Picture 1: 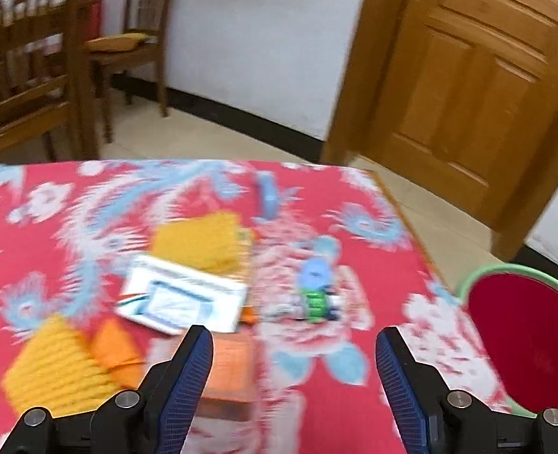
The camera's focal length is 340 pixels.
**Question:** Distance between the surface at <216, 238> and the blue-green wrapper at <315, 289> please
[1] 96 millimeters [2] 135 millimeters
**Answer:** [1] 96 millimeters

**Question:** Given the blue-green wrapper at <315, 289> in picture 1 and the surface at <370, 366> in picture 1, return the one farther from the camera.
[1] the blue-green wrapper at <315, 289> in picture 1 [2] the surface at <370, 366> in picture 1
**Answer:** [1] the blue-green wrapper at <315, 289> in picture 1

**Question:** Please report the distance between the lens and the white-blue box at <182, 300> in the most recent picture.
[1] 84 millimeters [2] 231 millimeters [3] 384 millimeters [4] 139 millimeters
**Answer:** [2] 231 millimeters

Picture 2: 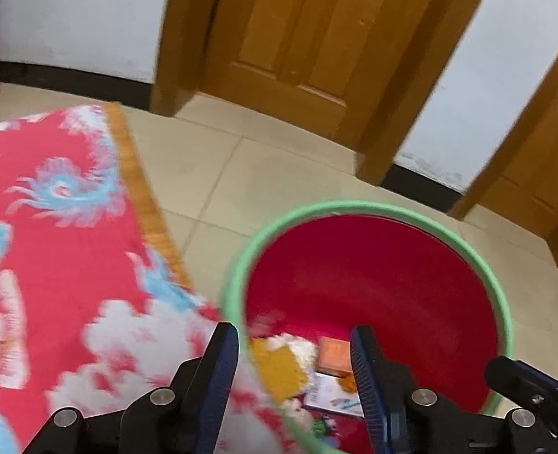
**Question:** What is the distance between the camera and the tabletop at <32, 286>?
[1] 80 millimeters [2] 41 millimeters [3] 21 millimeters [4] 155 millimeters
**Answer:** [4] 155 millimeters

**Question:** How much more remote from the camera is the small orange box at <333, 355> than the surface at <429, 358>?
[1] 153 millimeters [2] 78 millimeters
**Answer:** [2] 78 millimeters

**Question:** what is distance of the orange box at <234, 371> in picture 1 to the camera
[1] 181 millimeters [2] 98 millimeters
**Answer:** [1] 181 millimeters

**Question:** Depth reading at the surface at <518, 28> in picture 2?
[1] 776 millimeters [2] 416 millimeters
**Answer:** [1] 776 millimeters

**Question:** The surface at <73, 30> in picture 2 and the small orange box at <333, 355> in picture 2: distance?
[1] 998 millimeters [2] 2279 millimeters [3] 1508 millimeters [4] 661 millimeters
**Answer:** [3] 1508 millimeters

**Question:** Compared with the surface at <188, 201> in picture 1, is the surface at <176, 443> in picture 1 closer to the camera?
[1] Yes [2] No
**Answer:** [1] Yes

